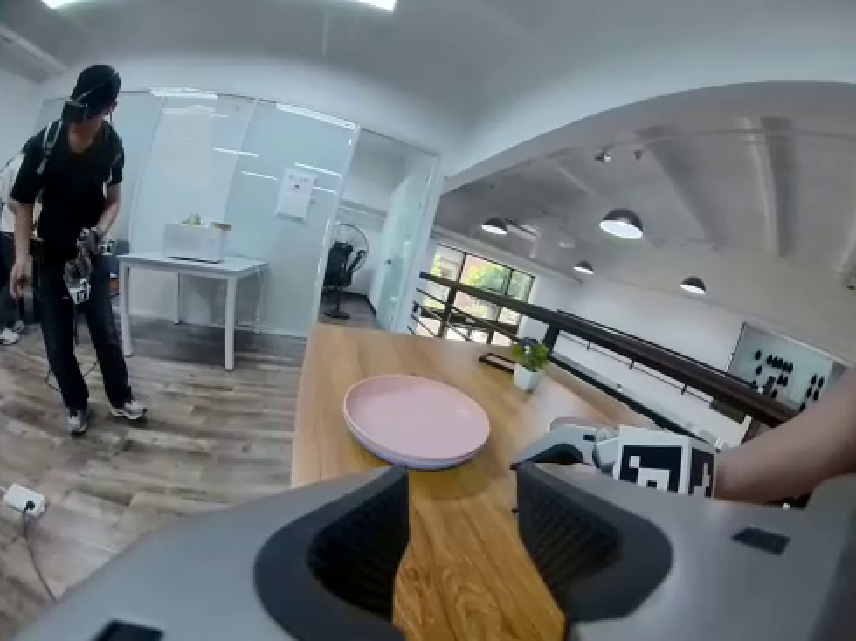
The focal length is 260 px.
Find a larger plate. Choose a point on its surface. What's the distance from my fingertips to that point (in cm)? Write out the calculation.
Where the fingertips would meet: at (475, 462), depth ~ 11.0 cm
Larger plate: at (418, 420), depth ~ 46.0 cm
Ahead = object depth - fingertip depth = 46.0 - 11.0 = 35.0 cm
Right of the fingertips ~ -7.9 cm
Down from the fingertips ~ 8.8 cm
Straight-line distance = sqrt(ahead**2 + right**2 + down**2) = sqrt(35.0**2 + (-7.9)**2 + 8.8**2) = 36.9 cm
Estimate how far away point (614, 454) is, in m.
0.194
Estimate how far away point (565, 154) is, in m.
3.182
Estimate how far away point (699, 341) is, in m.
4.464
